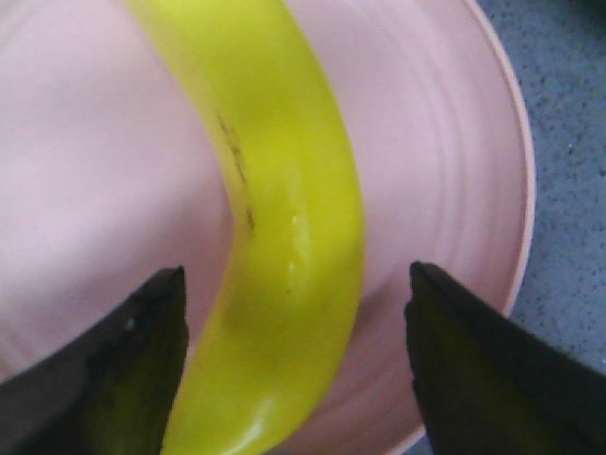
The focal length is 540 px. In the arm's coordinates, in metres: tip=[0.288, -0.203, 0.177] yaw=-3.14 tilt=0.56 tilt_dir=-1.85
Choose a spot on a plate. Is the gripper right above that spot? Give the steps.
Plate: pixel (86, 188)
Where the gripper would land: (283, 323)
Gap right in the image ≈ -0.056 m
Gap up in the image ≈ 0.037 m
Image right, in the arm's axes = (cos(yaw), sin(yaw)) = (cos(-3.14), sin(-3.14)) = (-1.000, -0.002)
Image up, in the arm's axes = (-sin(yaw), cos(yaw)) = (0.002, -1.000)
Move = gap right · image right + gap up · image up = -0.056 · (-1.000, -0.002) + 0.037 · (0.002, -1.000) = (0.056, -0.037) m
New position = tip + move = (0.288, -0.203) + (0.056, -0.037) = (0.344, -0.240) m
Distance to move = √(0.056² + (-0.037)²) = 0.067 m
Lined up (within 0.02 m)? 0.067 ≥ 0.02, so no
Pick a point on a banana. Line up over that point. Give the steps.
Banana: pixel (207, 7)
Where the gripper would land: (283, 323)
Gap right in the image ≈ -0.023 m
Gap up in the image ≈ 0.077 m
Image right, in the arm's axes = (cos(yaw), sin(yaw)) = (cos(-3.14), sin(-3.14)) = (-1.000, -0.002)
Image up, in the arm's axes = (-sin(yaw), cos(yaw)) = (0.002, -1.000)
Move = gap right · image right + gap up · image up = -0.023 · (-1.000, -0.002) + 0.077 · (0.002, -1.000) = (0.023, -0.077) m
New position = tip + move = (0.288, -0.203) + (0.023, -0.077) = (0.311, -0.280) m
Distance to move = √(0.023² + (-0.077)²) = 0.080 m
Lined up before moving (within 0.02 m)? 0.080 ≥ 0.02, so no
